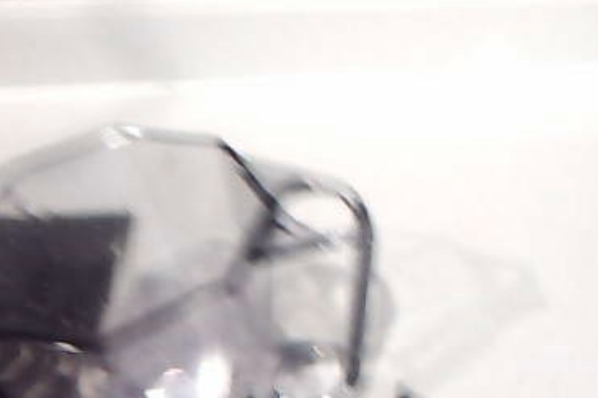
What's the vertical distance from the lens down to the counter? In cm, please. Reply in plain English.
The camera is at 23.0 cm.
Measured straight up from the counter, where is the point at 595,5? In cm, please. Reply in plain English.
Its height is 4.4 cm.
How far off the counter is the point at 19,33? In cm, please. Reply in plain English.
It's 3.7 cm up.
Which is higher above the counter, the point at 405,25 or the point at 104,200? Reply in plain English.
The point at 405,25 is higher.
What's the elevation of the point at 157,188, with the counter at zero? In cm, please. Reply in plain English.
Its height is 0.0 cm.
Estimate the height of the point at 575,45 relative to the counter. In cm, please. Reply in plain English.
It's 1.8 cm up.
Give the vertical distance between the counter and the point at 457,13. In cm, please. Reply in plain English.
Its height is 4.2 cm.
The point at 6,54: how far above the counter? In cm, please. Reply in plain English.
Its height is 2.5 cm.
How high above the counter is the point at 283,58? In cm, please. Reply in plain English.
It's 1.7 cm up.
